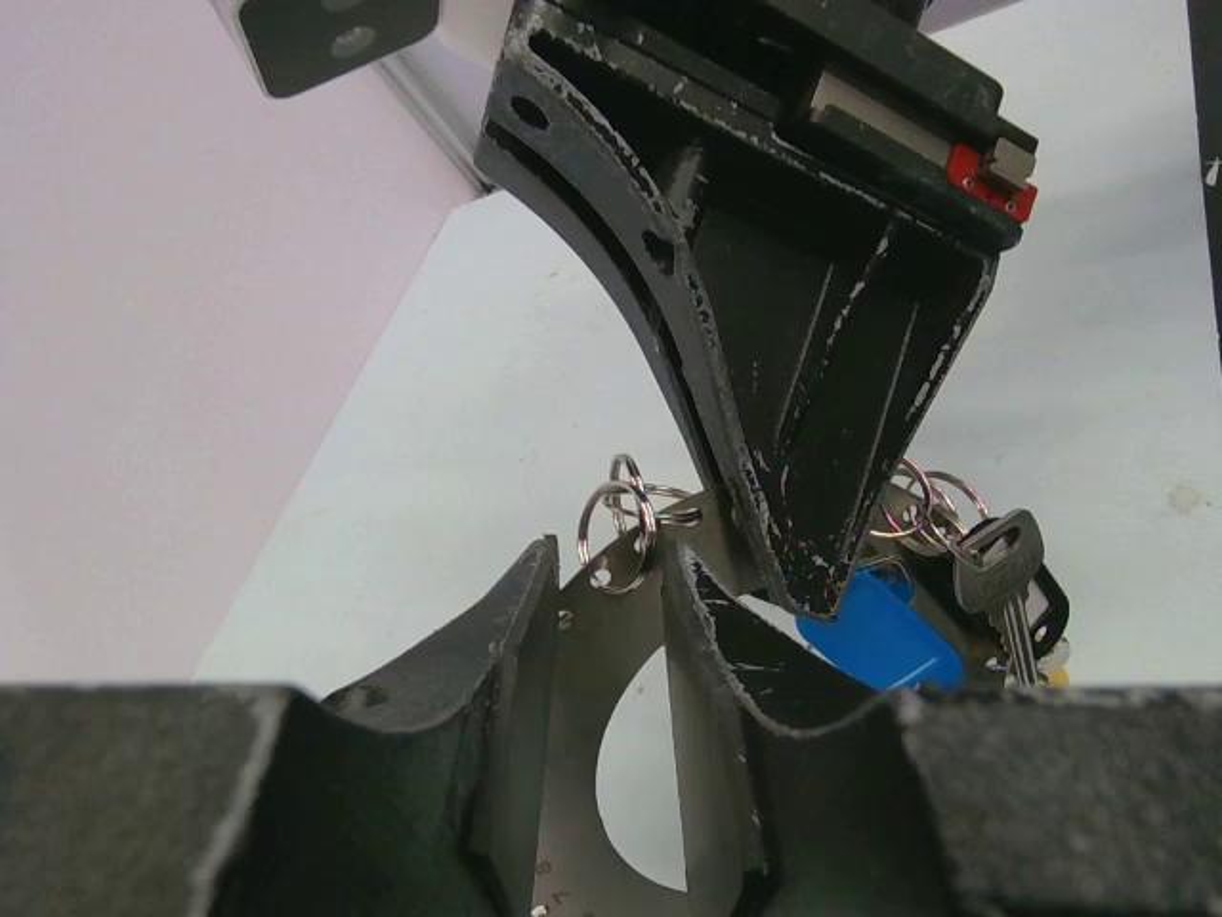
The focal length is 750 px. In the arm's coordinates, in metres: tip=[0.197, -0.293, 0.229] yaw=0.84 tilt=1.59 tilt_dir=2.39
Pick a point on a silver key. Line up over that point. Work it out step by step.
Silver key: at (999, 554)
Where the gripper would land: (652, 591)
Offset right in the picture ≈ 0.067 m
Offset up in the picture ≈ 0.017 m
Picture right, in the arm's axes = (cos(yaw), sin(yaw)) = (cos(0.84), sin(0.84)) = (0.667, 0.745)
Picture up, in the arm's axes = (-sin(yaw), cos(yaw)) = (-0.745, 0.667)
Move = offset right × picture right + offset up × picture up = 0.067 × (0.667, 0.745) + 0.017 × (-0.745, 0.667) = (0.032, 0.061) m
New position = tip + move = (0.197, -0.293) + (0.032, 0.061) = (0.229, -0.232) m
Distance to move = √(0.032² + 0.061²) = 0.069 m
Lined up already (within 0.02 m)? 0.069 ≥ 0.02, so no
